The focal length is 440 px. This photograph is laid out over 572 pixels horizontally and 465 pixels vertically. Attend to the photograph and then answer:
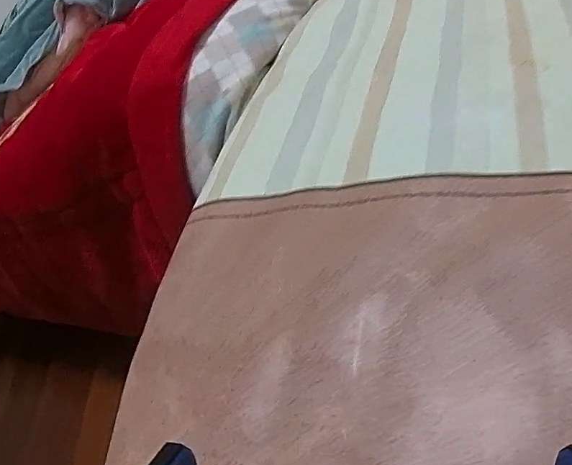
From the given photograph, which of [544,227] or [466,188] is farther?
[466,188]

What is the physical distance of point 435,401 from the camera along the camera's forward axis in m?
0.131

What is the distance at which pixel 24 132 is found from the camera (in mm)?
456

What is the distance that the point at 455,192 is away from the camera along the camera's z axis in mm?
177

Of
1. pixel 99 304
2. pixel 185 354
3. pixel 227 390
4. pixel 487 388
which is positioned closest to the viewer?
pixel 487 388

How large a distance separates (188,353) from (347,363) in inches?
3.20

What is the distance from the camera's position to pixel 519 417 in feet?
0.374

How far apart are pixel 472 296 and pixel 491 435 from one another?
2.00 inches

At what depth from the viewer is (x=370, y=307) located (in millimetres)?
164

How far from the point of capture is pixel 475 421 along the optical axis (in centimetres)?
12.0

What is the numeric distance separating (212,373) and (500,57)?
0.225 m

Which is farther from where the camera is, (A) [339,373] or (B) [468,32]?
(B) [468,32]

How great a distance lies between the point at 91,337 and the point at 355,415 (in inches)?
40.72

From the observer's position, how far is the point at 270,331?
18.1 centimetres

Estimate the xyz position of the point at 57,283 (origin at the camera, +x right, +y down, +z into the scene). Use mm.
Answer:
(-316, 53, 545)

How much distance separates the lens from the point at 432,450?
0.122m

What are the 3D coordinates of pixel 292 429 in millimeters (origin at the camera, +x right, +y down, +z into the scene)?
(1, 71, 150)

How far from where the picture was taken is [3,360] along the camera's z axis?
1.255 m

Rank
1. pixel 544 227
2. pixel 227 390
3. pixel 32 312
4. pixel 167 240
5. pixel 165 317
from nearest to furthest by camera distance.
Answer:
1. pixel 544 227
2. pixel 227 390
3. pixel 165 317
4. pixel 167 240
5. pixel 32 312

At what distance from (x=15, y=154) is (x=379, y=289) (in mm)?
468

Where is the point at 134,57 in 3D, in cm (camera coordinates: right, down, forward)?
(-13.2, -15.1, 34.2)

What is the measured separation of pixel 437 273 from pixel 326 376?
0.057 meters
